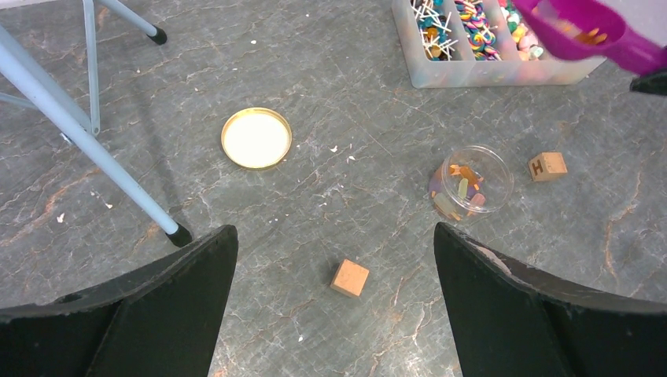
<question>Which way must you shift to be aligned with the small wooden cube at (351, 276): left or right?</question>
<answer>right</answer>
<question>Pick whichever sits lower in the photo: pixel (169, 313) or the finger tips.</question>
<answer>pixel (169, 313)</answer>
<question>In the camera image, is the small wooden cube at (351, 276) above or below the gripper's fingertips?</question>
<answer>below</answer>
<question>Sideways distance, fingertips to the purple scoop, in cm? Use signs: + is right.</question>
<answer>+27</answer>
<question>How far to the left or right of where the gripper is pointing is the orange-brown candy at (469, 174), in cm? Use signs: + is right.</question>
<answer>+17</answer>
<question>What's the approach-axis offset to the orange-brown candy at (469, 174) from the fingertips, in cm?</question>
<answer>21</answer>
